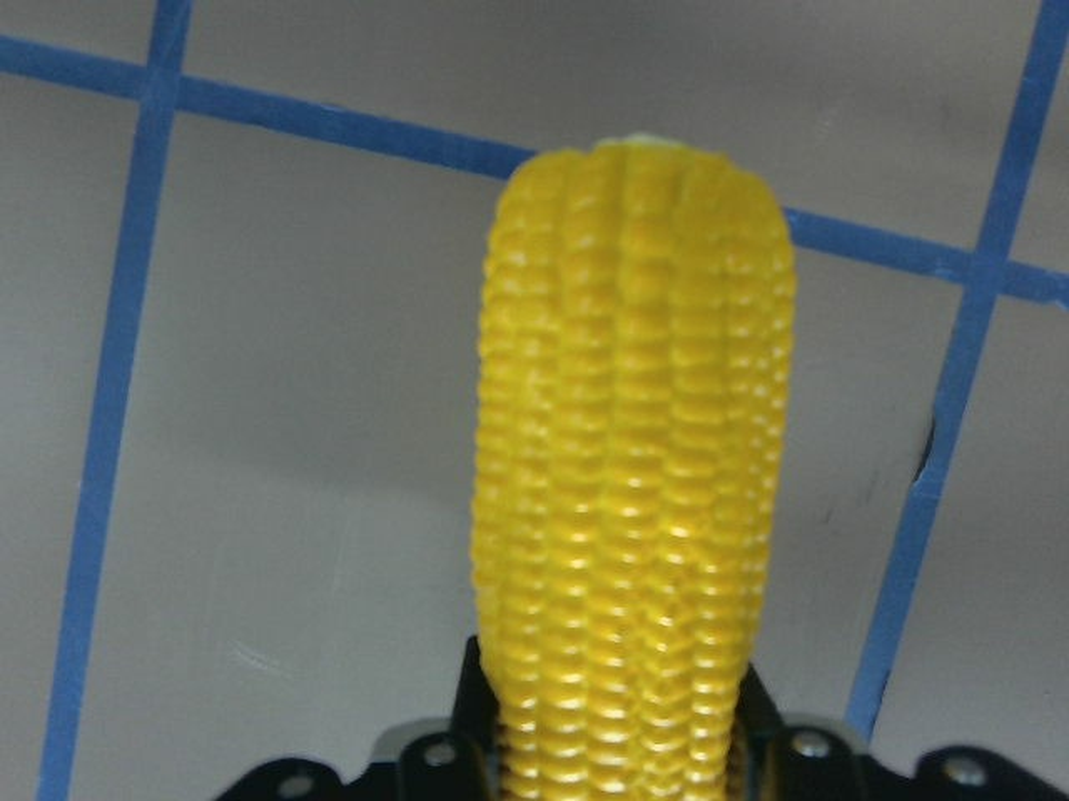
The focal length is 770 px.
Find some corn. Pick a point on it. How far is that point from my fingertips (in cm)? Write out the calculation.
Where the fingertips would meet: at (598, 680), depth ≈ 16.0 cm
Corn: at (640, 266), depth ≈ 10.9 cm
Forward = object depth - fingertip depth = 10.9 - 16.0 = -5.1 cm
Right of the fingertips ≈ 0.2 cm
Down from the fingertips ≈ -7.7 cm
Straight-line distance = √(forward² + right² + down²) = √((-5.1)² + 0.2² + (-7.7)²) = 9.2 cm
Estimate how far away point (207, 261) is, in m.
0.22
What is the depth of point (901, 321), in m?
0.22
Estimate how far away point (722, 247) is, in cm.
11.0
